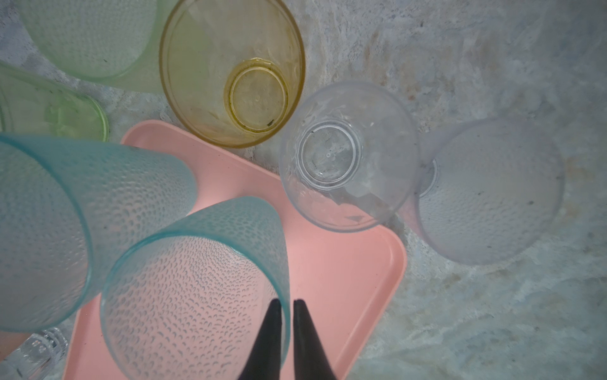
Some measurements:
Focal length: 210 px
### which is nearer, point 175,318 or point 349,310
point 175,318

### What's the 3D distance point 438,300 to point 139,16? Round it.
30 centimeters

### How far away does point 116,340 sit from the point where this was shot? Round it.
9 centimeters

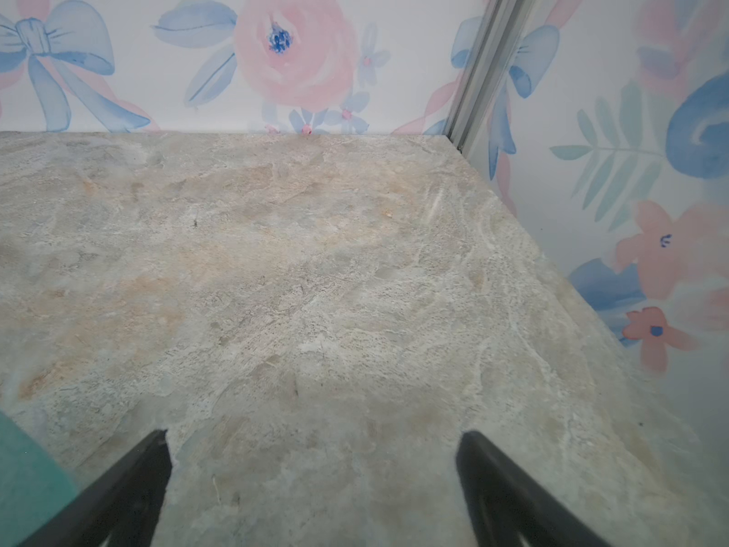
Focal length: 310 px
### which is nearer, point 455,43 or point 77,225
point 77,225

### What's the 3D distance point 77,225 to point 241,368? Round it.
19 centimeters

### How far away does point 538,406 sit from the point where this was shot? Round it.
20 centimeters

